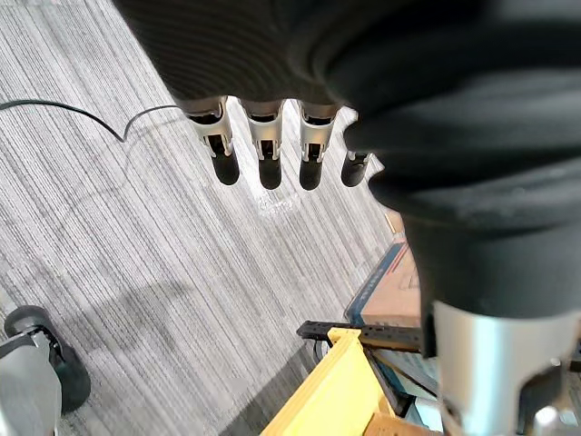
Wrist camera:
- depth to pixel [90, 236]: 0.54 m
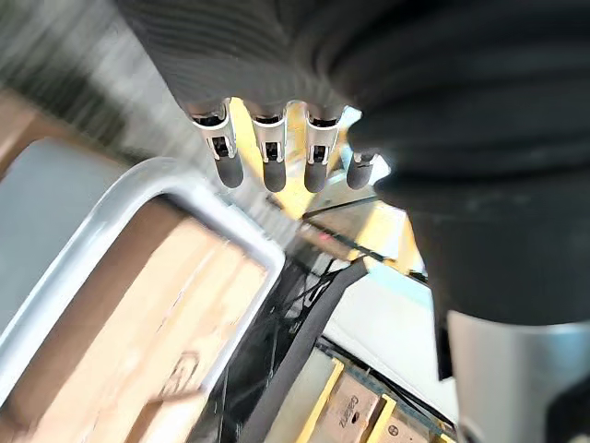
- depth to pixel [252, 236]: 0.45 m
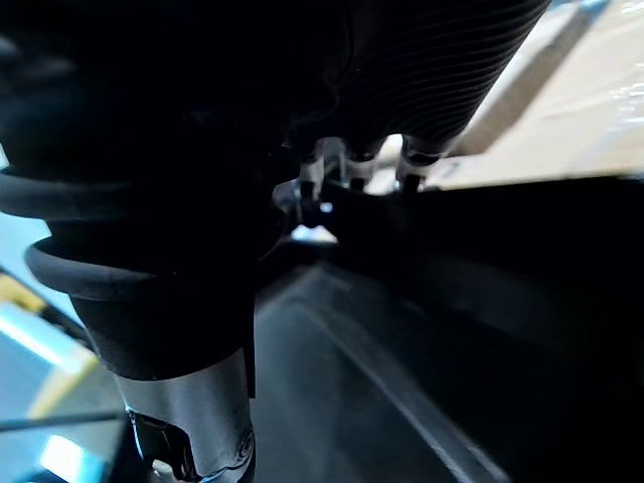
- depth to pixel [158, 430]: 0.08 m
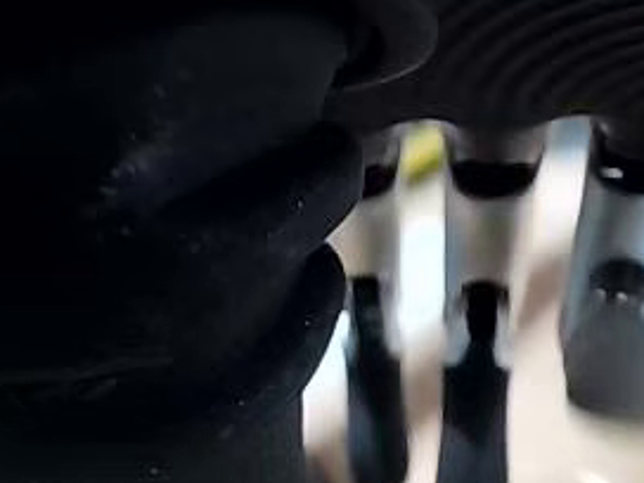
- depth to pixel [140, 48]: 0.05 m
